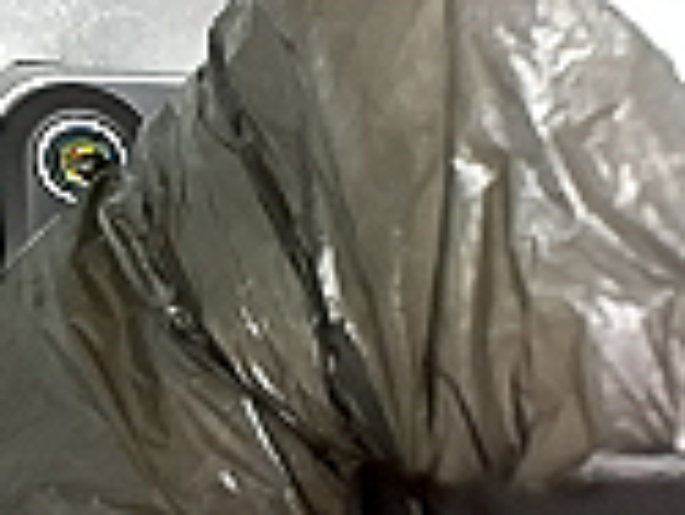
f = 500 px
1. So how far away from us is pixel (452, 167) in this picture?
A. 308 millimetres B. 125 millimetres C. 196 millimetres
B
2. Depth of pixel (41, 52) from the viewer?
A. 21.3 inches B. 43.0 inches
A
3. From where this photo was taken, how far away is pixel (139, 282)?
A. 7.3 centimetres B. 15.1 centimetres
B
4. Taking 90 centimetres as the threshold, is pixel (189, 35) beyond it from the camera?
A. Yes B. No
B
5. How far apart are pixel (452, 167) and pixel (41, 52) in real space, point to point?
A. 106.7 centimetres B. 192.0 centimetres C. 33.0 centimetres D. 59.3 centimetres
D
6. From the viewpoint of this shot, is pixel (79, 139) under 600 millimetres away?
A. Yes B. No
A
